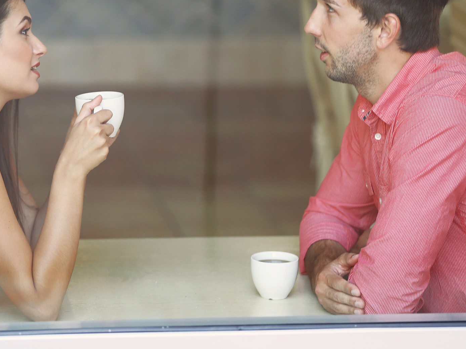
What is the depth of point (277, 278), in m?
3.62
